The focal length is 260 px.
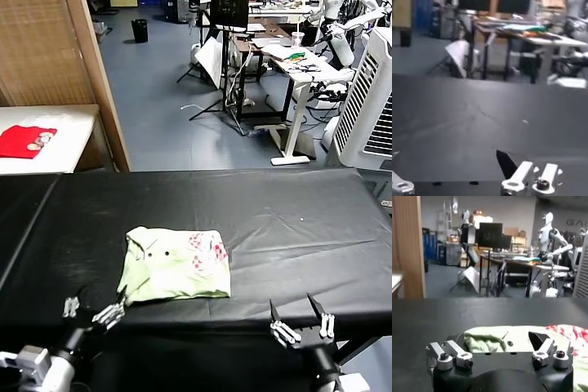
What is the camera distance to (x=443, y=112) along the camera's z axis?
1.770 feet

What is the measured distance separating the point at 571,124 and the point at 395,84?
0.438m

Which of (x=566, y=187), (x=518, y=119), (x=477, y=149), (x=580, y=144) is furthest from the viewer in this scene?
(x=518, y=119)

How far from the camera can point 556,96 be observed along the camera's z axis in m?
0.713

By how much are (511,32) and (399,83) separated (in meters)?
1.512

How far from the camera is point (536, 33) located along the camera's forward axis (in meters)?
1.855

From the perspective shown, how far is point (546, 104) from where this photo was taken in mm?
657

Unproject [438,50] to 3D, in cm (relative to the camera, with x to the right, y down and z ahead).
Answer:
(-104.9, -97.2, 515.8)

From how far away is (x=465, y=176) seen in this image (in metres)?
0.361

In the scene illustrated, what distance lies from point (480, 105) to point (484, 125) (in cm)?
9.6

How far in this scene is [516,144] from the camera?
462mm

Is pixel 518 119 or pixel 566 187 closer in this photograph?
pixel 566 187

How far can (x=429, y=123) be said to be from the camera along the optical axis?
1.610ft

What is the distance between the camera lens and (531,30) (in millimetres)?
1992

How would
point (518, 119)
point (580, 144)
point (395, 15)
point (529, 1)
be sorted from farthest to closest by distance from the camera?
1. point (395, 15)
2. point (529, 1)
3. point (518, 119)
4. point (580, 144)

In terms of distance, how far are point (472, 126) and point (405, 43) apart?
524.4cm

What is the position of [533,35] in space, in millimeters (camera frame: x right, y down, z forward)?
(284, -419, 1817)

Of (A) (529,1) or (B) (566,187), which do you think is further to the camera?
(A) (529,1)

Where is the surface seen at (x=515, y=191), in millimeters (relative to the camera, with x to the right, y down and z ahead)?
(15, 56, 159)

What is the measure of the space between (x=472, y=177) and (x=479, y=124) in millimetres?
161

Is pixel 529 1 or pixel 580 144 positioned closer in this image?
pixel 580 144

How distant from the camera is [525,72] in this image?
12.507ft

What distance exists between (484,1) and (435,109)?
1.915 metres
